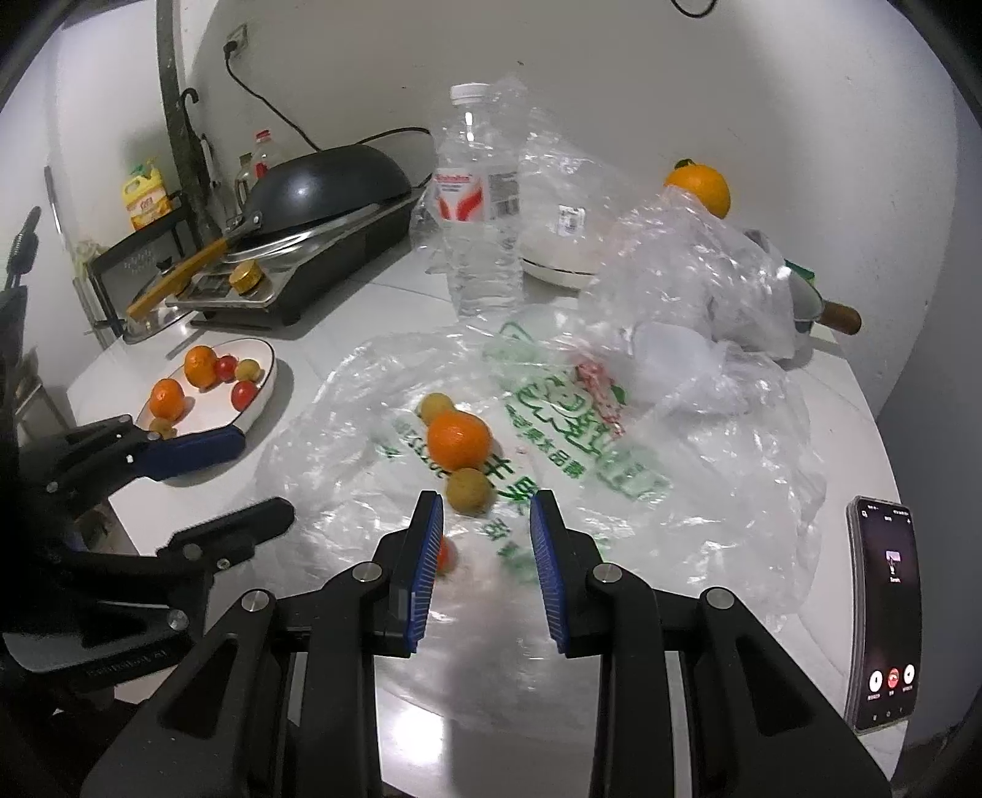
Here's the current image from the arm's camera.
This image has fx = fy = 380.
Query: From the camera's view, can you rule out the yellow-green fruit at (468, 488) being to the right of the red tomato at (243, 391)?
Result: No.
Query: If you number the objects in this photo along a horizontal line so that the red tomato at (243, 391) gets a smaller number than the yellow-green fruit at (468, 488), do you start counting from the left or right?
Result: Left.
